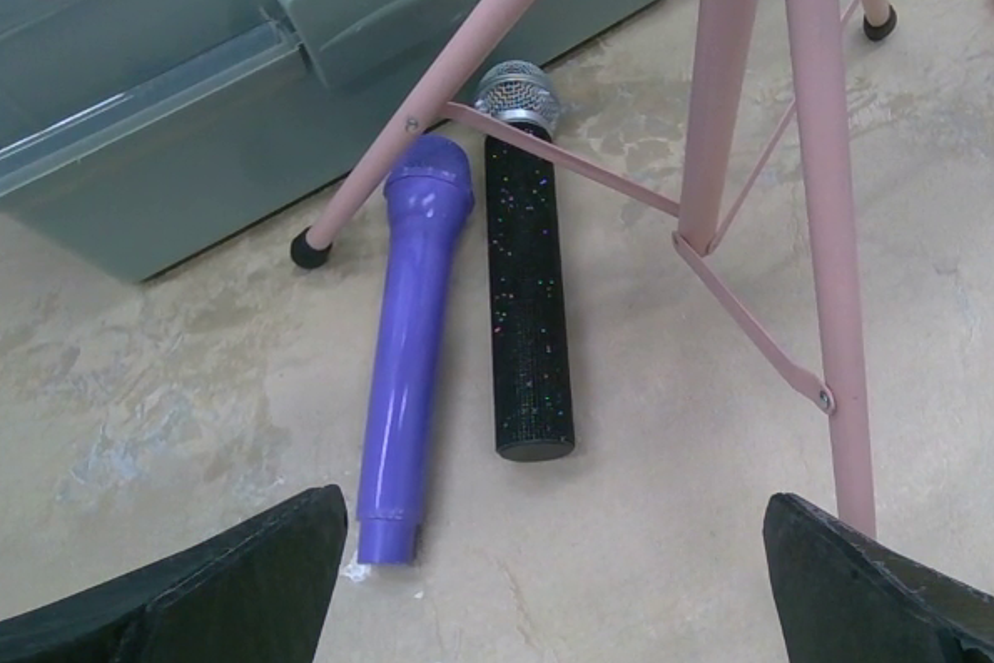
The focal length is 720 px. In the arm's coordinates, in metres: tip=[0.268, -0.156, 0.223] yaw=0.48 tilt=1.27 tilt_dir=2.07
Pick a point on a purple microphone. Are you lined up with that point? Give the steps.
Purple microphone: at (410, 364)
Going straight down, the gripper lands at: (604, 622)
Offset right in the image ≈ -0.094 m
Offset up in the image ≈ 0.119 m
Image right, in the arm's axes = (cos(yaw), sin(yaw)) = (cos(0.48), sin(0.48)) = (0.887, 0.462)
Image up, in the arm's axes = (-sin(yaw), cos(yaw)) = (-0.462, 0.887)
Move = offset right × image right + offset up × image up = -0.094 × (0.887, 0.462) + 0.119 × (-0.462, 0.887) = (-0.138, 0.062) m
New position = tip + move = (0.268, -0.156) + (-0.138, 0.062) = (0.130, -0.094) m
Length of the move = √((-0.138)² + 0.062²) = 0.151 m
Lined up (within 0.02 m)? 0.151 ≥ 0.02, so no
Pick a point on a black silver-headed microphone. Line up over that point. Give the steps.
Black silver-headed microphone: at (527, 284)
Going straight down, the gripper lands at: (604, 622)
Offset right in the image ≈ -0.036 m
Offset up in the image ≈ 0.161 m
Image right, in the arm's axes = (cos(yaw), sin(yaw)) = (cos(0.48), sin(0.48)) = (0.887, 0.462)
Image up, in the arm's axes = (-sin(yaw), cos(yaw)) = (-0.462, 0.887)
Move = offset right × image right + offset up × image up = -0.036 × (0.887, 0.462) + 0.161 × (-0.462, 0.887) = (-0.106, 0.126) m
New position = tip + move = (0.268, -0.156) + (-0.106, 0.126) = (0.162, -0.030) m
Length of the move = √((-0.106)² + 0.126²) = 0.165 m
Lined up before the move (within 0.02 m)? 0.165 ≥ 0.02, so no
